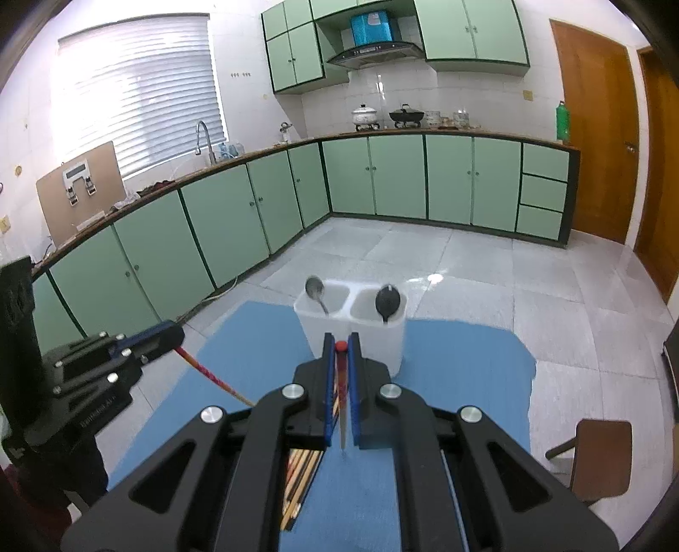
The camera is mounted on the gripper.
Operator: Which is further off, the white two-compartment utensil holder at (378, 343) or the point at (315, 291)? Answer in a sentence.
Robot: The point at (315, 291) is more distant.
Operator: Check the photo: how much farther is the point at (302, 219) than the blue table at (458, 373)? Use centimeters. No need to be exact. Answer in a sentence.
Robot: It's 172 cm deeper.
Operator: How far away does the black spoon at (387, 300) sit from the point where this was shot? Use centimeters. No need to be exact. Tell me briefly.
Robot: Looks like 36 cm.
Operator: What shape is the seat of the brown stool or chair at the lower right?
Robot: It looks roughly rectangular with rounded corners.
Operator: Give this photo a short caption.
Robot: Robot gripper over a blue surface in a kitchen
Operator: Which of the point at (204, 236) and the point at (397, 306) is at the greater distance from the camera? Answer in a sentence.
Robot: The point at (204, 236) is further.
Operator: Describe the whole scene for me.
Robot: A black gripper reaches over a blue surface holding a white two-part container with utensils and some thin sticks. Another gripper comes in from the left with a striped stick. Behind them is a kitchen with pale green cabinets, a window with blinds, pots on the counter and wooden doors on the right.
